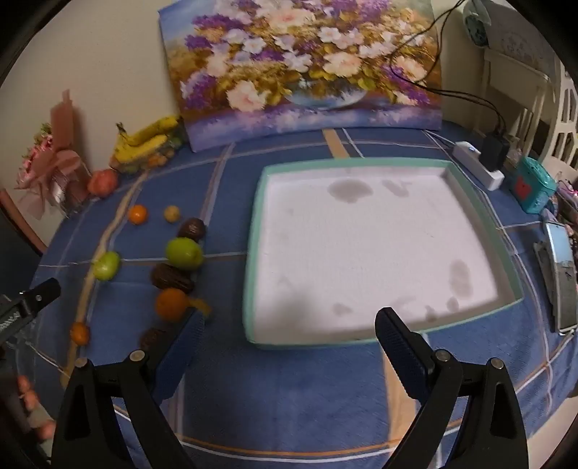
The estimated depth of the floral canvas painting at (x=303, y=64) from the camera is 31.9 centimetres.
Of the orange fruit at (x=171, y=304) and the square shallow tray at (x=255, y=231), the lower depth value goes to the orange fruit.
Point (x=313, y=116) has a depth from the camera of 39.4 centimetres.
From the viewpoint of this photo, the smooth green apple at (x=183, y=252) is 22.8 centimetres away.
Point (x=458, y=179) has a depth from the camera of 24.7 centimetres.
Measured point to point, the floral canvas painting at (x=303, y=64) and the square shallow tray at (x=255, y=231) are 35.3 centimetres apart.
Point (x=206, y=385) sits 17.0 centimetres from the camera.
